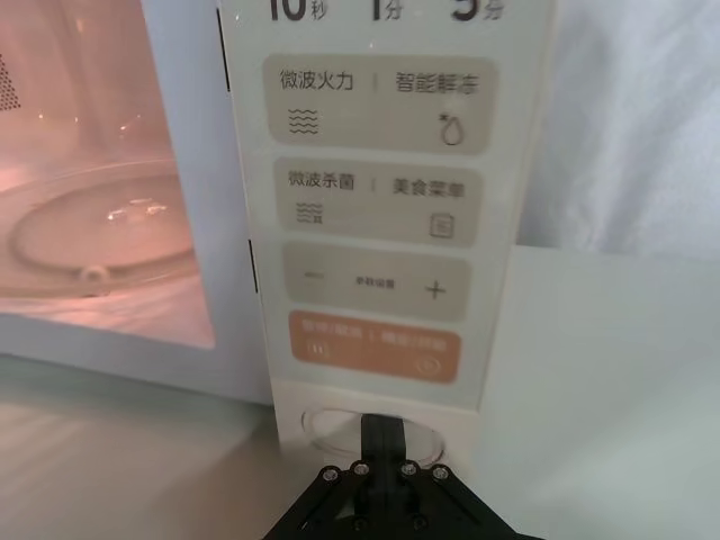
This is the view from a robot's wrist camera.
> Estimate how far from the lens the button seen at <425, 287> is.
~13.5 cm
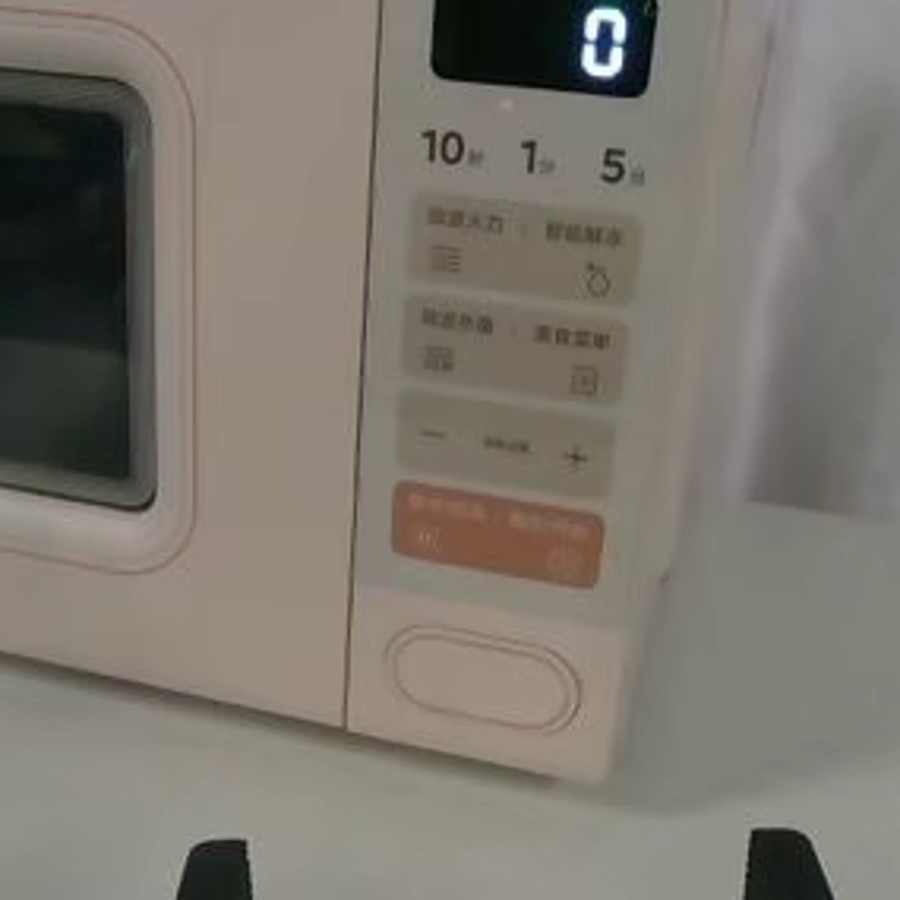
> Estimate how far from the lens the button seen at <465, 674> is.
~36.0 cm
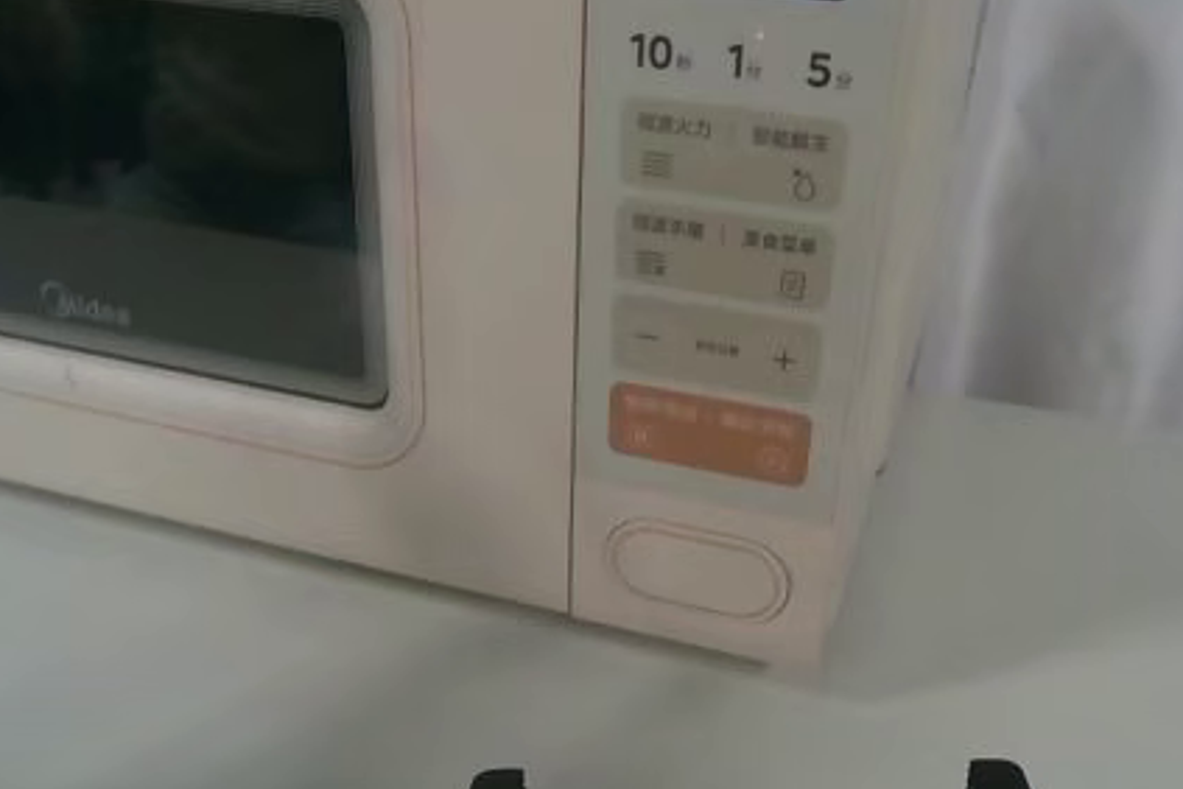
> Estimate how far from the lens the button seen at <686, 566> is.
~33.6 cm
